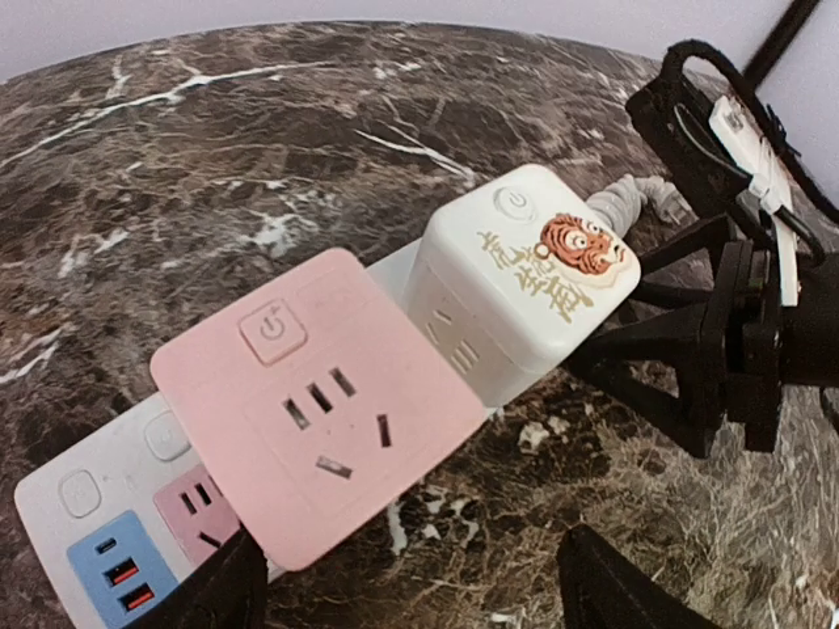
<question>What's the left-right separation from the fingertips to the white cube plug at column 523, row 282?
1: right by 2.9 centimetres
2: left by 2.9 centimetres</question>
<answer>1</answer>
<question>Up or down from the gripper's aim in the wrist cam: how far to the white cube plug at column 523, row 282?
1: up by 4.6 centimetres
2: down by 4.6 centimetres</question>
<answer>1</answer>
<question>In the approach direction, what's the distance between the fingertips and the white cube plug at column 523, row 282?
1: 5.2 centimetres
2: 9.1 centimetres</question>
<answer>1</answer>
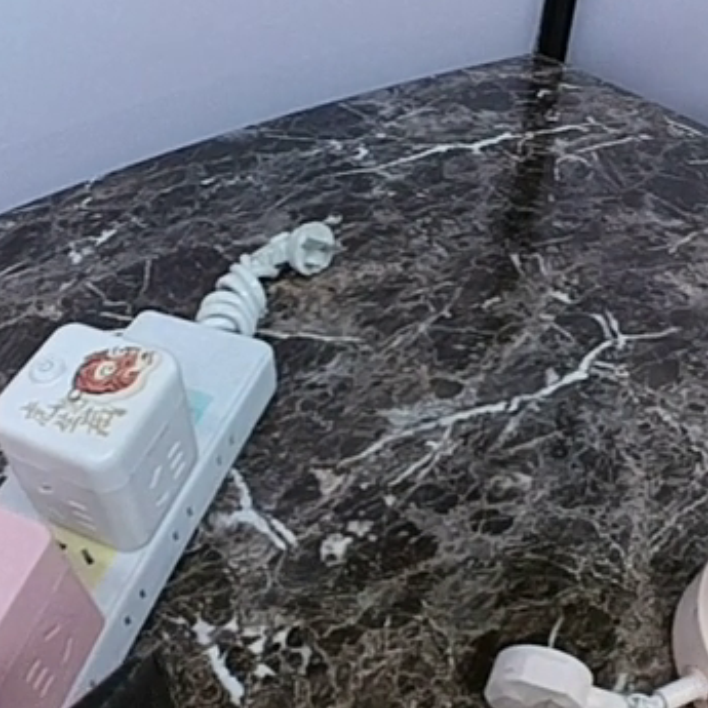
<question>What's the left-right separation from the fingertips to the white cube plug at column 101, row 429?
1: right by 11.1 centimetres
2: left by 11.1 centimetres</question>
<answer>2</answer>
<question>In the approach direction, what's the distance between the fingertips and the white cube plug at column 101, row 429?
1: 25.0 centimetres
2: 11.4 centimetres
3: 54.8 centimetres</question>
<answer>2</answer>
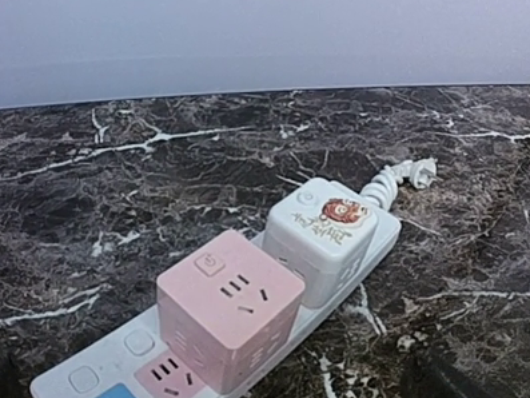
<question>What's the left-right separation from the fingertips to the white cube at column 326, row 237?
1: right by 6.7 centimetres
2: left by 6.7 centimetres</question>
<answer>1</answer>
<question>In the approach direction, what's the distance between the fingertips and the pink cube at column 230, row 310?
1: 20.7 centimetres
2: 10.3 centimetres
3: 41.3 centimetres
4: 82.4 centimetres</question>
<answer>2</answer>
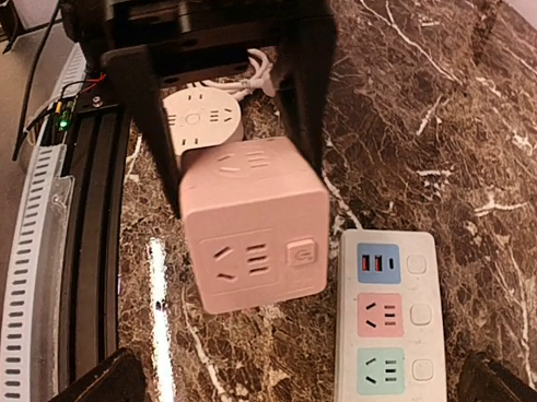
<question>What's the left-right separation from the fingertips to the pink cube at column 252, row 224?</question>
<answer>Left by 2.0 centimetres.</answer>
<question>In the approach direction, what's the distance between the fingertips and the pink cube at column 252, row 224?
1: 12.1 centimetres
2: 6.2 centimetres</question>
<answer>2</answer>
